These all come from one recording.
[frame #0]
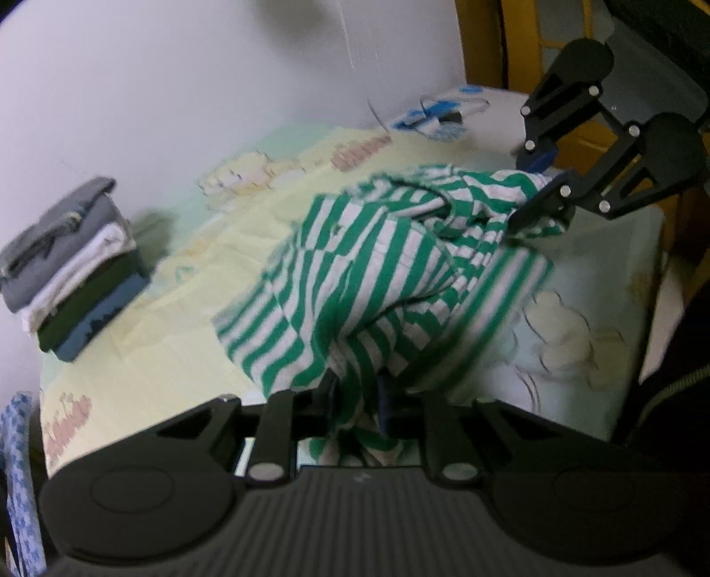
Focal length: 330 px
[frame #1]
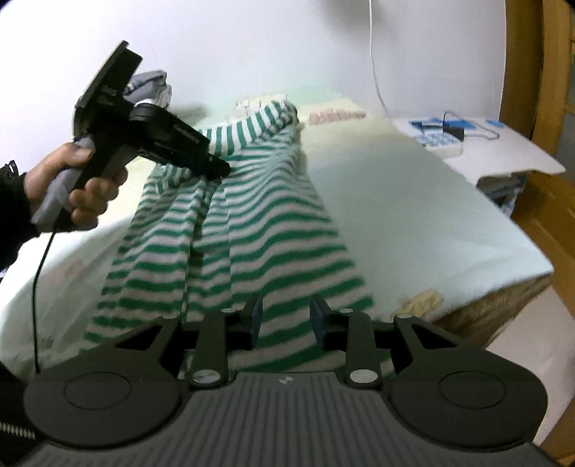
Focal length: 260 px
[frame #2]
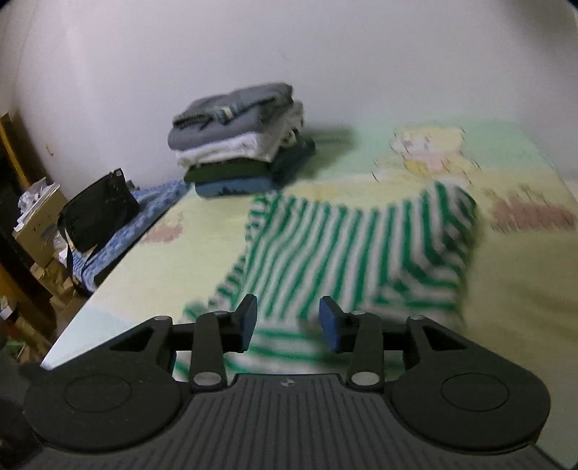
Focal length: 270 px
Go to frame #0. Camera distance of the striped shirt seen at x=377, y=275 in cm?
14.1
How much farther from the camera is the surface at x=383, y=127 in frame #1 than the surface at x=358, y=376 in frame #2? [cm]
38.9
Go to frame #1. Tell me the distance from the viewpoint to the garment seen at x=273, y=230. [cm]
21.9
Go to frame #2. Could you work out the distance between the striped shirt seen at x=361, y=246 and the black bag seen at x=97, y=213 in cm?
72.1
